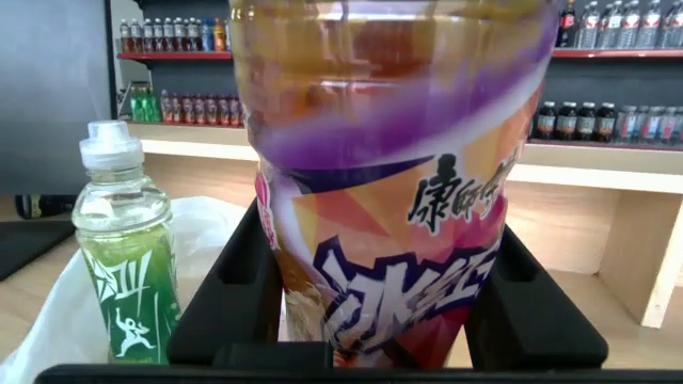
What depth does the camera see the green-labelled bottle at (126, 266) at? Roughly is fine.
Around 26 centimeters.

Is the camera closer to the surface at (50, 360) than to the tea bottle at (395, 192)?
no

Checking: how far is the surface at (571, 314) from my camera right now? Roughly is fine.
It's roughly 7 centimeters from the lens.

From the viewpoint of this shot, is the surface at (321, 321) under 12 centimeters away?
yes

what depth is the surface at (558, 331) at
Roughly is fine.
Estimated at 7 centimeters.

distance camera the surface at (323, 289)
Roughly is fine.
It's 8 centimeters away.

Between the green-labelled bottle at (126, 266) and the tea bottle at (395, 192), how far is it? Roughly is fine.
I'd say 26 centimeters.

